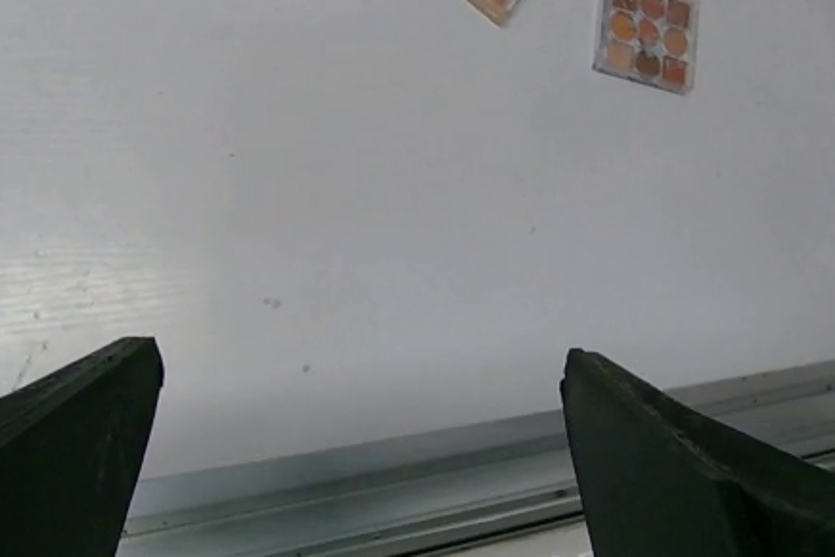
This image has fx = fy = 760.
Along the approach direction, how far must the gripper still advance to reach the square palette seen at column 648, row 22 in mm? Number only.
365

Is the square palette seen at column 648, row 22 left or right of the robot hand?
right

